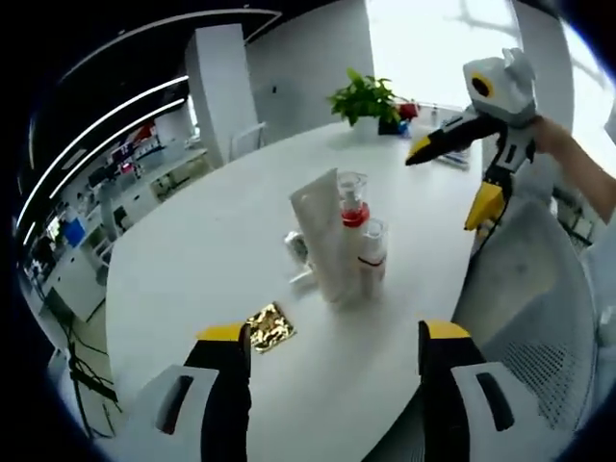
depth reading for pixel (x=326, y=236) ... 19.1 cm
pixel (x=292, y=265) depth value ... 35.5 cm
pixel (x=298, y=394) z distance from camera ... 18.7 cm
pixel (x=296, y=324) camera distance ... 26.4 cm
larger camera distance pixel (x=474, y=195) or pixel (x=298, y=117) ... Pixel (x=298, y=117)
